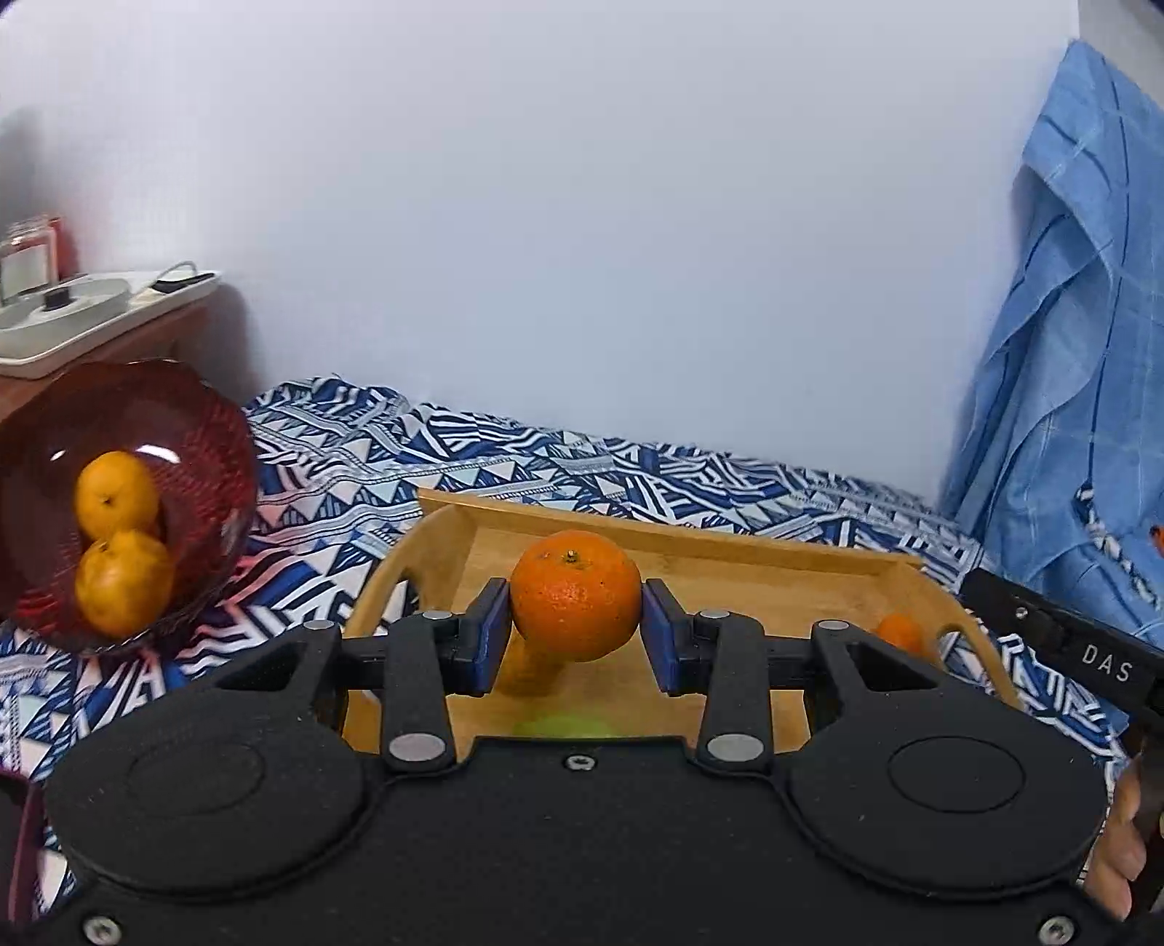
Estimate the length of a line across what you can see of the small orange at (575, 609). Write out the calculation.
Real size ≈ 3.7 cm
Edge pixels: (575, 530), (575, 661)
Size in pixels = 661 - 530 = 131 px
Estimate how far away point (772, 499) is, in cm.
48.9
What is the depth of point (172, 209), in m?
0.477
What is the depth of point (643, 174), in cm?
48.2
